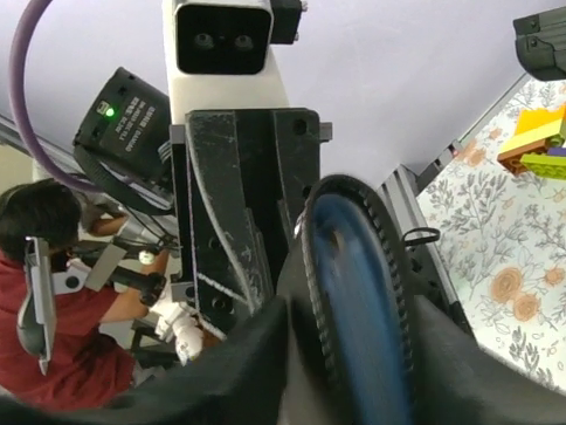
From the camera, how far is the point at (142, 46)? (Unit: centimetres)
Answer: 71.9 cm.
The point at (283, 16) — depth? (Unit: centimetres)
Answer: 23.8 cm.
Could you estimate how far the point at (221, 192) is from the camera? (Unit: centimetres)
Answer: 22.4 cm.
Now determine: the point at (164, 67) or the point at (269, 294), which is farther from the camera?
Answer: The point at (164, 67).
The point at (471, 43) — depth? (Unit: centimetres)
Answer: 71.8 cm.
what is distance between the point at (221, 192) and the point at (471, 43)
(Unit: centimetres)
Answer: 62.5 cm.
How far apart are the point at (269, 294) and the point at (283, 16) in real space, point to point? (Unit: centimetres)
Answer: 12.7 cm.
